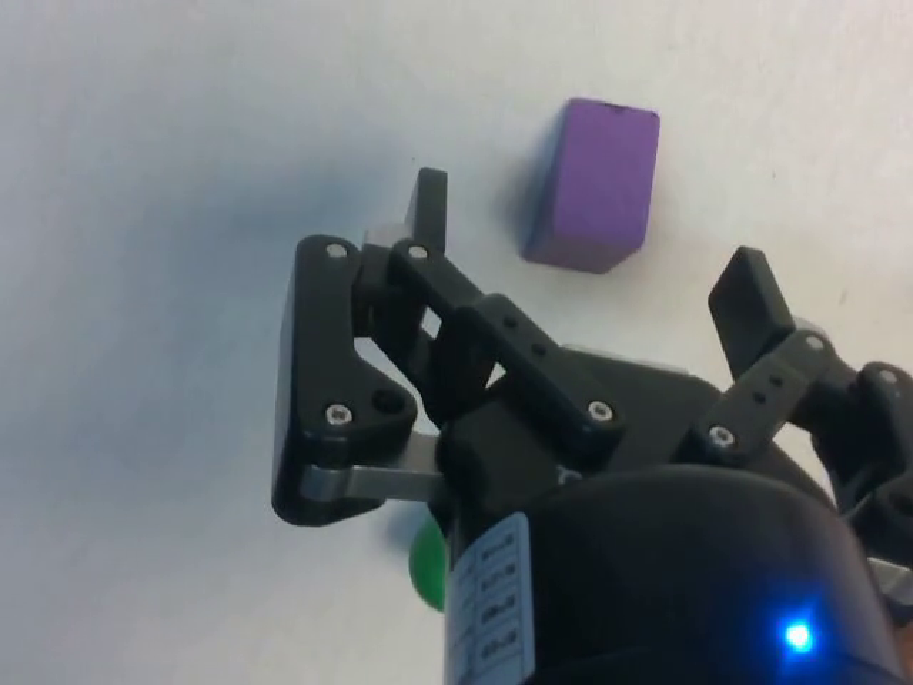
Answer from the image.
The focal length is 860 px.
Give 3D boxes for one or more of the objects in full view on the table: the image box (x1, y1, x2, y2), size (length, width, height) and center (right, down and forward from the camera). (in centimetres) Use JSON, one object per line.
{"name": "purple block", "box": [524, 98, 660, 273], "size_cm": [5.5, 2.9, 3.0], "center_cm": [4.1, -4.4, 26.9]}

